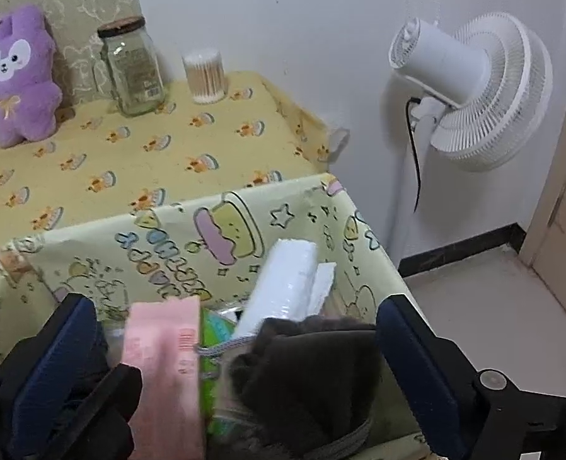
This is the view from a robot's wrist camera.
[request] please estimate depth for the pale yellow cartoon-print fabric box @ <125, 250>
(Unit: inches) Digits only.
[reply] 7.9
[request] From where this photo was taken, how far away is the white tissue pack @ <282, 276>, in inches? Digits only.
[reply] 7.3
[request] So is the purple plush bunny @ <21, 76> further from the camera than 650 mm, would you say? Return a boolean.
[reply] False
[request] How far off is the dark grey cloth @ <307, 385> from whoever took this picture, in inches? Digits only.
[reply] 4.4
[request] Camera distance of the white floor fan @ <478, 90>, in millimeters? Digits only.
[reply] 544
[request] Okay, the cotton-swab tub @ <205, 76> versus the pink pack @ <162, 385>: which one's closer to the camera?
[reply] pink pack
